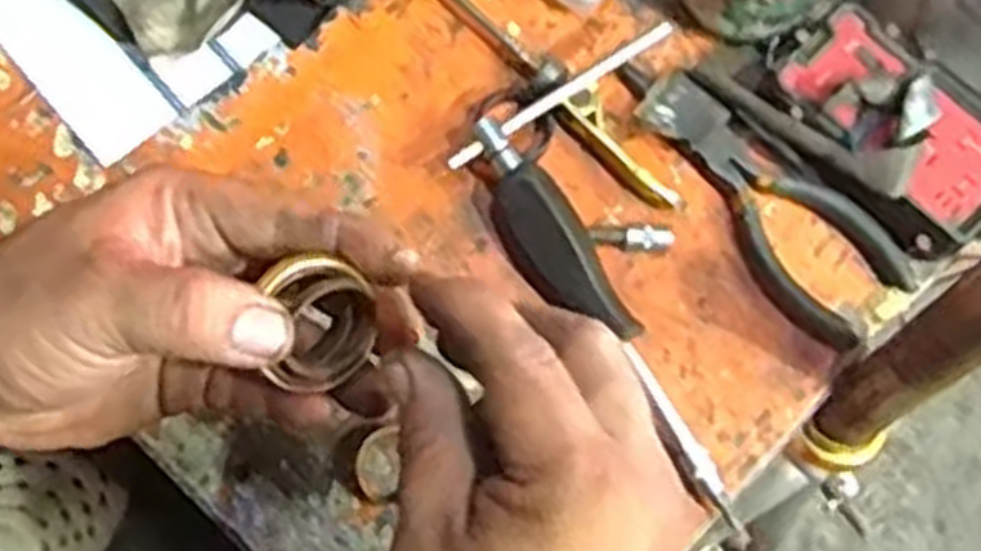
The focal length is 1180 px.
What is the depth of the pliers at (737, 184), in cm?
49.8
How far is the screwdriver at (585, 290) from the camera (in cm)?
48.1
